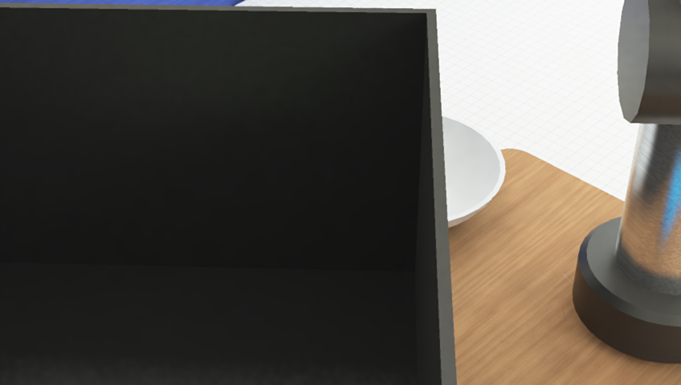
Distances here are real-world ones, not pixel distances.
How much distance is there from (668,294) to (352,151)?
0.590 feet

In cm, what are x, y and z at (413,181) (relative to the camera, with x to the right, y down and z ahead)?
(3.9, -0.6, 58.9)

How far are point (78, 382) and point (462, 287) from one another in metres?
0.218

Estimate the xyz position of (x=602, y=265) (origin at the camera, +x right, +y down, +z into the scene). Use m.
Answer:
(0.140, 0.039, 0.584)

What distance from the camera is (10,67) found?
1.823 feet

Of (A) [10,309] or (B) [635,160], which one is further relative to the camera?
(A) [10,309]

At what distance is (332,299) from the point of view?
61.1 centimetres

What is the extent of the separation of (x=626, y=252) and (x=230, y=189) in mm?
214

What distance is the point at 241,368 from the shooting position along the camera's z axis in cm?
57.0

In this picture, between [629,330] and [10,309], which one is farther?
[10,309]

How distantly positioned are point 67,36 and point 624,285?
0.312 meters

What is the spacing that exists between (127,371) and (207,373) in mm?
42

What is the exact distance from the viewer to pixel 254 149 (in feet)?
1.904

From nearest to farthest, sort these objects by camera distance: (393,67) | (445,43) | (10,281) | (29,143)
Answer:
(393,67) < (29,143) < (10,281) < (445,43)

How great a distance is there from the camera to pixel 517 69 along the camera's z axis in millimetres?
810

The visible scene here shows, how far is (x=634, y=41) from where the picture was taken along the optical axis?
0.503 meters

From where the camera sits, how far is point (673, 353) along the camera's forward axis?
22.19 inches

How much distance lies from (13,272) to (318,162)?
194 mm

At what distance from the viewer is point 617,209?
0.677 metres

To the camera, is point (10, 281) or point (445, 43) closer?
point (10, 281)

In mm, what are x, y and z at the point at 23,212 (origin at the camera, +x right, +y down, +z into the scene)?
(-178, 12, 614)

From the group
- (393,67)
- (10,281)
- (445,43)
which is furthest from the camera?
(445,43)

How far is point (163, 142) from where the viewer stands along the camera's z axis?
0.580 metres
